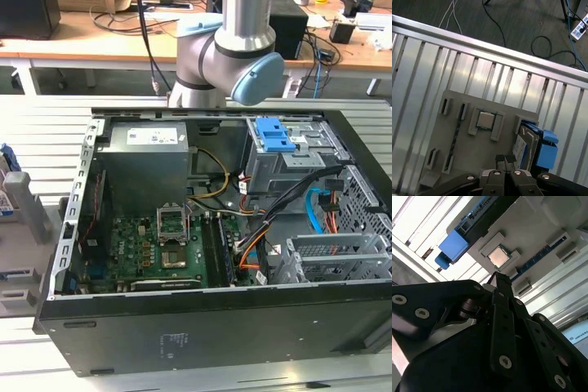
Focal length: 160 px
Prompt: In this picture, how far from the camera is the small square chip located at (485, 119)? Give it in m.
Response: about 0.329 meters

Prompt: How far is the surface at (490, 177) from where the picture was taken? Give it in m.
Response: about 0.105 meters

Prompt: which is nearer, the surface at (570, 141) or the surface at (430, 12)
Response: the surface at (570, 141)

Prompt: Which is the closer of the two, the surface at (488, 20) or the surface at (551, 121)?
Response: the surface at (551, 121)

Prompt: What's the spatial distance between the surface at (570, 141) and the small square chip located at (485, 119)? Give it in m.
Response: about 0.190 meters

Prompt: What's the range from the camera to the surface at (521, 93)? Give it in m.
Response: about 0.351 meters

